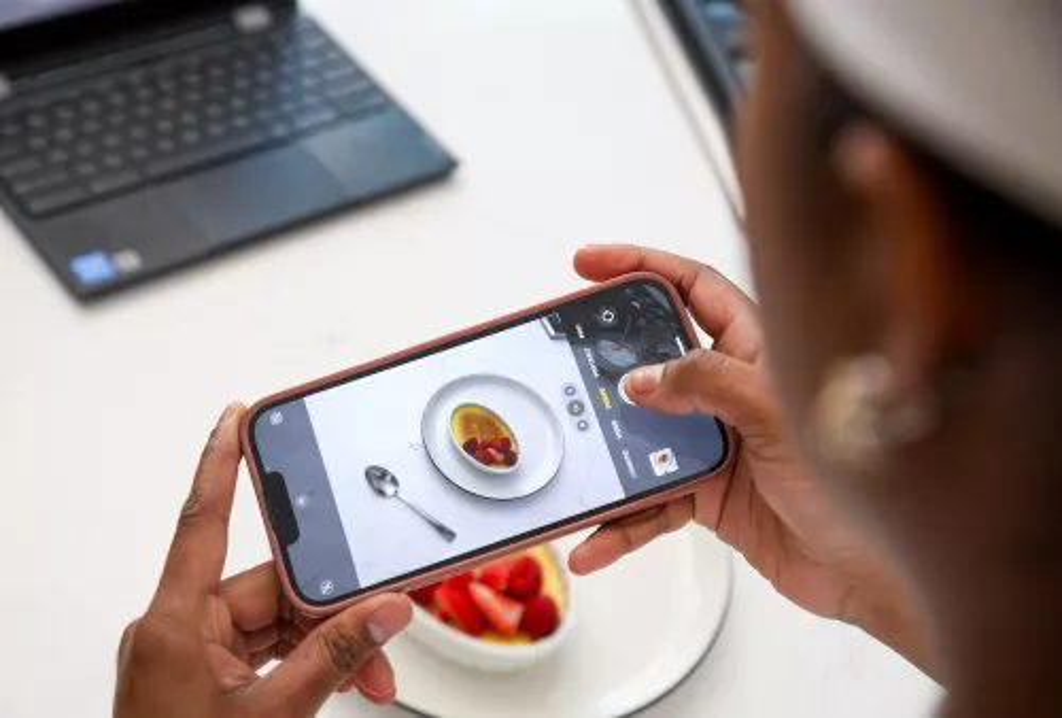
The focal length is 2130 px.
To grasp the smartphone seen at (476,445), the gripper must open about 6.9 centimeters.
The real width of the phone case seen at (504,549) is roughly 6.9 centimeters.
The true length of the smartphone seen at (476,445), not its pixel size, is 14.8 centimeters.
